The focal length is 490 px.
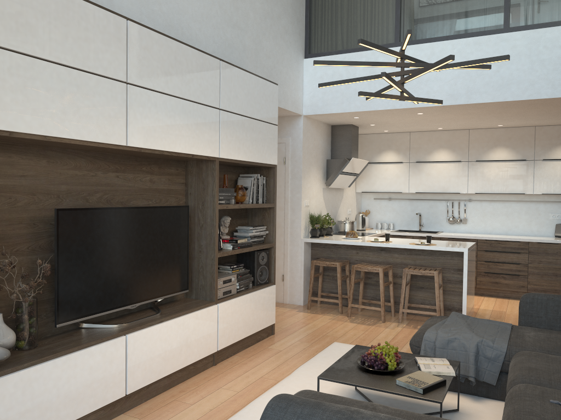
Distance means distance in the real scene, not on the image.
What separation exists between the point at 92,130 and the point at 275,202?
2.30m

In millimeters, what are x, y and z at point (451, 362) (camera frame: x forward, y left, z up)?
(3101, -1093, -977)

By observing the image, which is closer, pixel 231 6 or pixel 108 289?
pixel 108 289

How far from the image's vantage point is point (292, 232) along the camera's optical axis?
6.19 meters

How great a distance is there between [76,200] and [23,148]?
47 centimetres

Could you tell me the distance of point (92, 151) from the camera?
126 inches

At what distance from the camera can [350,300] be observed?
18.3 ft

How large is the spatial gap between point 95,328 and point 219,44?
272 cm

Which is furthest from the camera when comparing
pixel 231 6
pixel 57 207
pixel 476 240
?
pixel 476 240

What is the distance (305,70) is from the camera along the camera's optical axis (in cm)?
606

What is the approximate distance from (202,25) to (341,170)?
9.85ft

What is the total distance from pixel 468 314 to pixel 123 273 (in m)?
3.86

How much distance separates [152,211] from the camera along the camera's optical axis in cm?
352

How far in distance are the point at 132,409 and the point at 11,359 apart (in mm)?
916

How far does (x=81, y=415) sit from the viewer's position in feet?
9.07

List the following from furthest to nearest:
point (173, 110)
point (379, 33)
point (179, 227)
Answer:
point (379, 33) → point (179, 227) → point (173, 110)

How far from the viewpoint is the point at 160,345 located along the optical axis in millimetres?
3336

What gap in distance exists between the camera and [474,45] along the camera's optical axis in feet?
16.9

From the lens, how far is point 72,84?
2650 mm

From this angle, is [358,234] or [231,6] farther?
[358,234]

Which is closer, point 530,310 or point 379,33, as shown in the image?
point 530,310

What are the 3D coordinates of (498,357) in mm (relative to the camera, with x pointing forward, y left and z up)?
(3283, -1472, -998)

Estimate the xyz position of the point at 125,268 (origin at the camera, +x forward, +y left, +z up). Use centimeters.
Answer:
(330, 105, -40)
